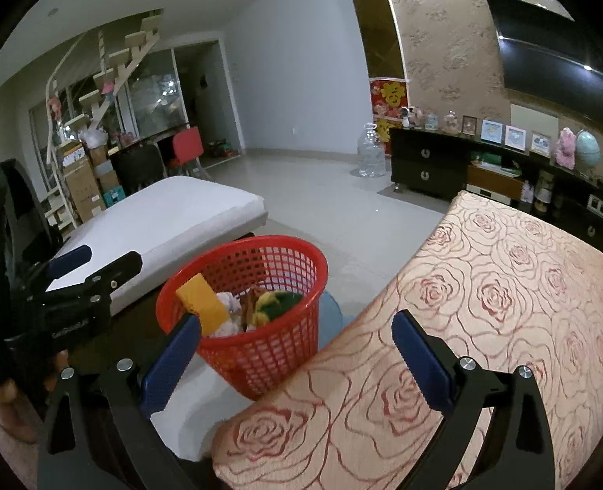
Judging by depth only, is point column 212, row 276 nearer to the viewer than point column 277, row 54? True or false? true
Estimate the camera's range to point column 394, row 177. around 145 cm
Check whether the distance from the camera to point column 374, row 218 is below 60 cm. True or false? false
Give the 3D distance separating point column 385, row 418 and point column 374, row 218. around 119 cm
Compute the depth of point column 144, row 310 in camera coordinates. around 48 cm
What's the camera depth reading for point column 385, row 418? around 17 cm
Quick check: how far is point column 144, row 310 from point column 277, row 54? around 283 cm
